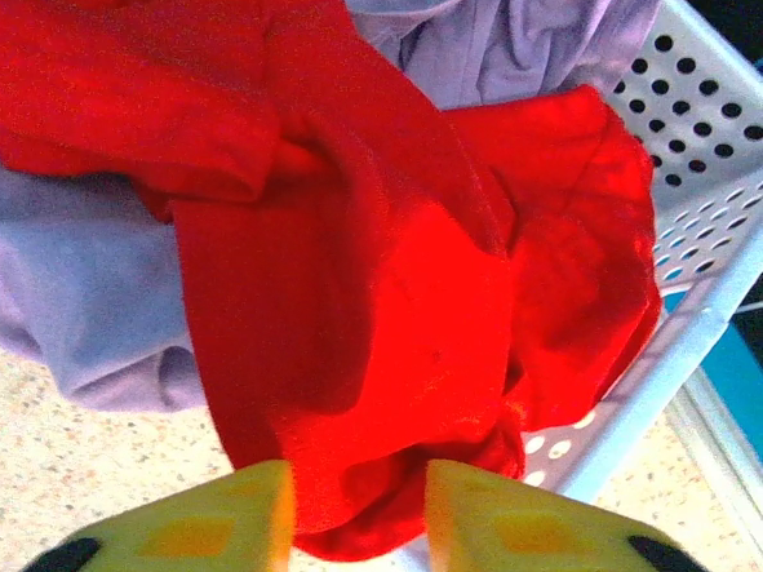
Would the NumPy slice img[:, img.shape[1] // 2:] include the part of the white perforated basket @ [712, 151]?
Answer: Yes
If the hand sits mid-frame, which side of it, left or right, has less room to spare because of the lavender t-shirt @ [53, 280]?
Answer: Left
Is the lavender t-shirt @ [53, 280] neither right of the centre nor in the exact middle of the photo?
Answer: Yes
